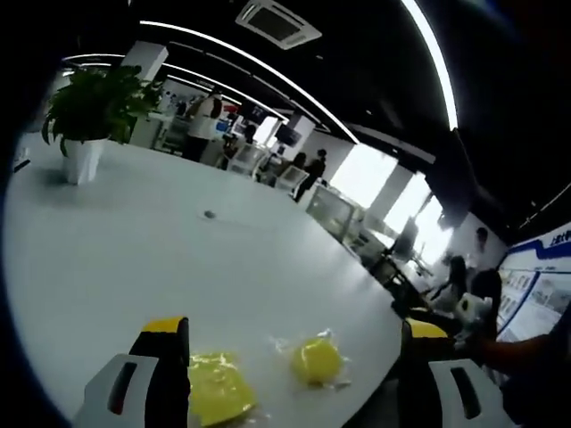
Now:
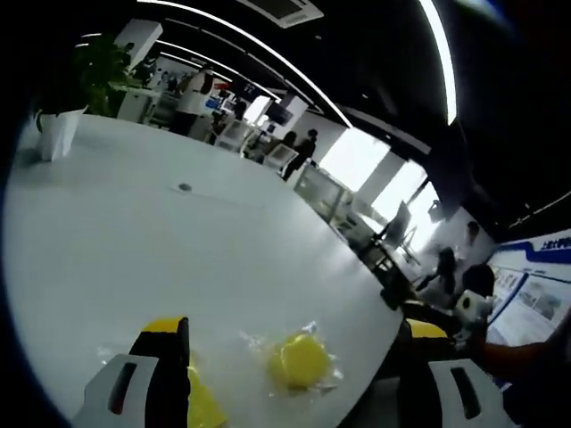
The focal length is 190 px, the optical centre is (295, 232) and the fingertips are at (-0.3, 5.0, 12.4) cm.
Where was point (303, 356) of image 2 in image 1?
[321, 356]
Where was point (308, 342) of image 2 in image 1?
[324, 345]
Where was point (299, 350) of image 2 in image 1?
[317, 351]
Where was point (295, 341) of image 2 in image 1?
[313, 343]
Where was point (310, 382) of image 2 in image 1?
[327, 377]
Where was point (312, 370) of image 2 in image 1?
[328, 368]
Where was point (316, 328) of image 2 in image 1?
[331, 334]
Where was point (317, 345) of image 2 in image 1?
[332, 348]
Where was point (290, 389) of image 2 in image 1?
[309, 384]
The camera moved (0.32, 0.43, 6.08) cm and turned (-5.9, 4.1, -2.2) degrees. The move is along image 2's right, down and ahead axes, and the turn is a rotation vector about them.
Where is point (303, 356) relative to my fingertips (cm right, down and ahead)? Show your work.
Same point in image 1: (321, 356)
Lens distortion: too large to triangulate
Estimated depth ≈ 21.0 cm
Right of the camera ≈ 1.1 cm
Down from the camera ≈ 16.1 cm
Offset = (right, down, depth) - fingertips = (1.1, 16.1, 21.0) - (-0.3, 5.0, 12.4) = (1.4, 11.1, 8.6) cm
Between the fingers? no
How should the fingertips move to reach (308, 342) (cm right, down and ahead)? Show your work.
Same point in image 1: (324, 345)
Lens distortion: too large to triangulate
Estimated depth ≈ 23.2 cm
Right of the camera ≈ 1.8 cm
Down from the camera ≈ 15.3 cm
Offset = (right, down, depth) - fingertips = (1.8, 15.3, 23.2) - (-0.3, 5.0, 12.4) = (2.1, 10.3, 10.8) cm
Between the fingers? no
